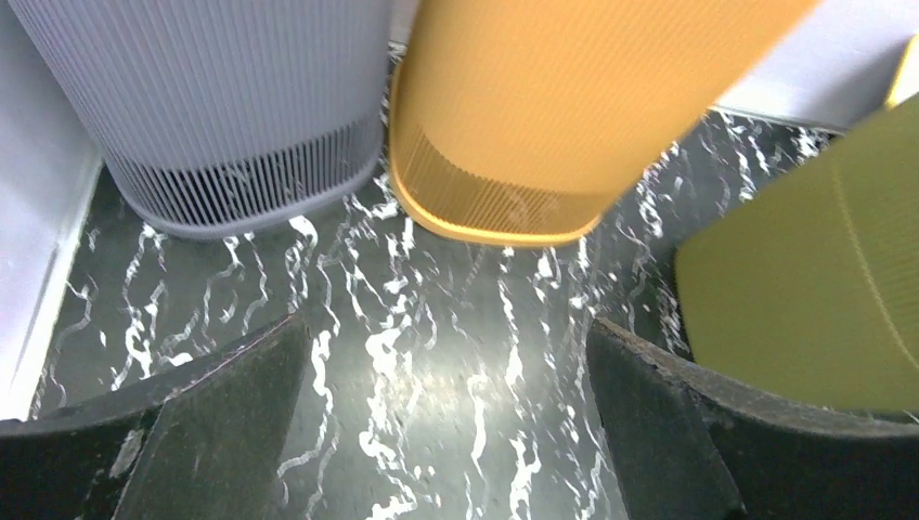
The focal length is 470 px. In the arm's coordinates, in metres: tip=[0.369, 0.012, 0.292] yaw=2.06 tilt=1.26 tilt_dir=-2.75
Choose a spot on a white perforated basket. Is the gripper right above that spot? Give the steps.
White perforated basket: pixel (224, 91)
Where the gripper would land: (360, 400)
Gap right in the picture ≈ -0.110 m
Gap up in the picture ≈ 0.163 m
Picture right, in the arm's axes = (cos(yaw), sin(yaw)) = (cos(2.06), sin(2.06)) = (-0.470, 0.883)
Picture up, in the arm's axes = (-sin(yaw), cos(yaw)) = (-0.883, -0.470)
Move = gap right × picture right + gap up × picture up = -0.110 × (-0.470, 0.883) + 0.163 × (-0.883, -0.470) = (-0.092, -0.174) m
New position = tip + move = (0.369, 0.012) + (-0.092, -0.174) = (0.277, -0.162) m
Distance to move = √((-0.092)² + (-0.174)²) = 0.197 m
Lined up (within 0.02 m)? 0.197 ≥ 0.02, so no
